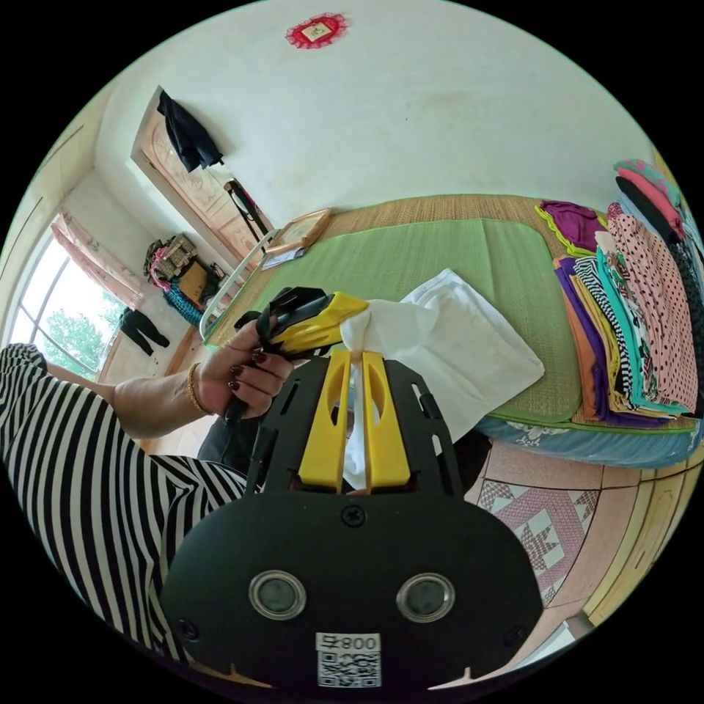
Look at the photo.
Query: Let me know the depth of the spot at pixel (385, 287). Report lengths in mm.
Result: approximately 585 mm
Query: Check if the spot at pixel (460, 218) is closer to camera than the spot at pixel (324, 258). Yes or no?
Result: yes
Query: Quick one: depth of the spot at pixel (529, 295) in mm?
Result: approximately 384 mm
Query: If I'm looking through this camera, how far away is the spot at pixel (390, 199) in mm?
Result: approximately 852 mm
Query: What depth would a depth sensor at the camera report for the spot at pixel (528, 433) in mm?
Result: approximately 292 mm
Query: For this image, determine the depth of the spot at pixel (322, 199). Report lengths in mm.
Result: approximately 958 mm
